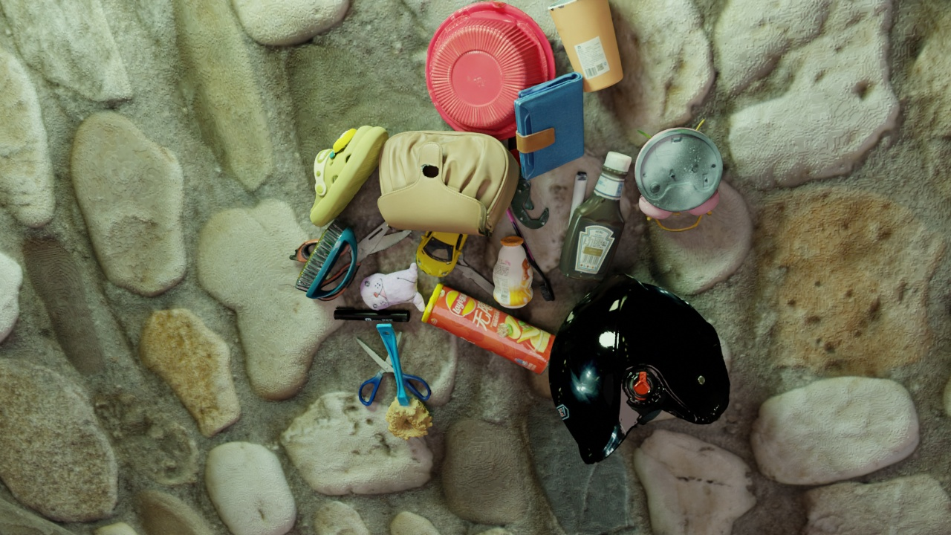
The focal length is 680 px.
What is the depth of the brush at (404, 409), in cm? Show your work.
Opposite edges: (390, 323), (405, 439)
Physical size across the line of sight ~ 20.0 cm
Size in the image = sqrt((405 - 390)**2 + (439 - 323)**2) = 117 px
Depth = focal length * physical size / size in the image = 680 * 20.0 / 117 = 116.2 cm
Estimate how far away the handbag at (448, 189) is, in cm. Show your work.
Opposite edges: (378, 180), (518, 180)
Physical size across the line of sight ~ 19.9 cm
Size in the image = 518 - 378 = 140 px
Depth = focal length * physical size / size in the image = 680 * 19.9 / 140 = 96.7 cm
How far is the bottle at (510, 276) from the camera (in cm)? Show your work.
Opposite edges: (513, 235), (513, 308)
Physical size across the line of sight ~ 11.4 cm
Size in the image = 308 - 235 = 73 px
Depth = focal length * physical size / size in the image = 680 * 11.4 / 73 = 106.2 cm
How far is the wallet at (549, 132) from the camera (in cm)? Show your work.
Opposite edges: (580, 74), (525, 178)
Physical size across the line of sight ~ 16.3 cm
Size in the image = sqrt((580 - 525)**2 + (178 - 74)**2) = 118 px
Depth = focal length * physical size / size in the image = 680 * 16.3 / 118 = 93.9 cm
